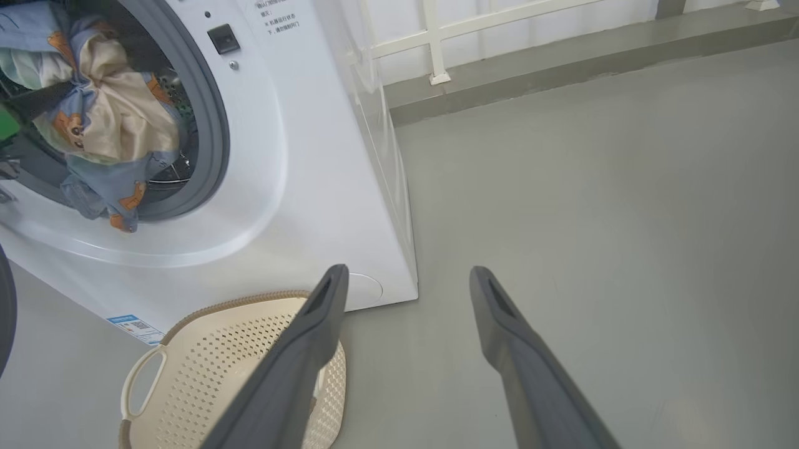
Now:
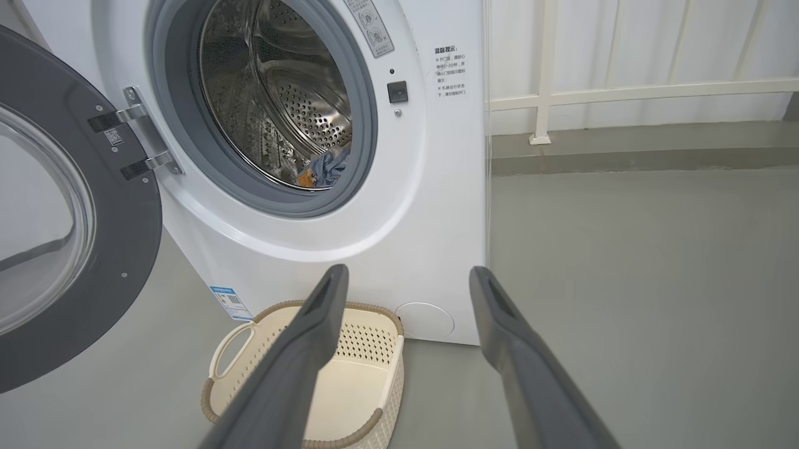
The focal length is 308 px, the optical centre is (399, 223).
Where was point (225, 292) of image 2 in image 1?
[127, 320]
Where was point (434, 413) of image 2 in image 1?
[378, 375]
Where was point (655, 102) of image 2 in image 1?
[541, 20]
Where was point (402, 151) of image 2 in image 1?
[257, 112]
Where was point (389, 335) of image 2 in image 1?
hidden
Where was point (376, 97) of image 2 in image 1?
[202, 51]
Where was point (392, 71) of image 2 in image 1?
[207, 14]
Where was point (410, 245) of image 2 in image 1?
[305, 216]
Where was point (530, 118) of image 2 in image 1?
[426, 57]
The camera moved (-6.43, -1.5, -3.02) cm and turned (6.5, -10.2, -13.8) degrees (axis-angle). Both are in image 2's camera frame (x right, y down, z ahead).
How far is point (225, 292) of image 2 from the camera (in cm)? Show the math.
Match in image 1: (127, 320)
Lens distortion: too large to triangulate
Depth by eye ≈ 62.7 cm
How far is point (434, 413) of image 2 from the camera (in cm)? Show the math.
Match in image 1: (378, 375)
Lens distortion: small
Without the rotation = (378, 375) rotated by (-6.5, 10.2, 13.8) degrees = (391, 416)
Disparity in x = 391 - 434 = -43 px
Pixels from centre = 391 - 399 = -8 px
Depth = (focal length · move right - pixels from centre · move ahead) / disparity = (308 · (-6.43) - (-8) · (-3.02)) / (-43) = (-1980.44 - 24.16) / (-43) = -2004.6 / (-43) = 46.6 cm
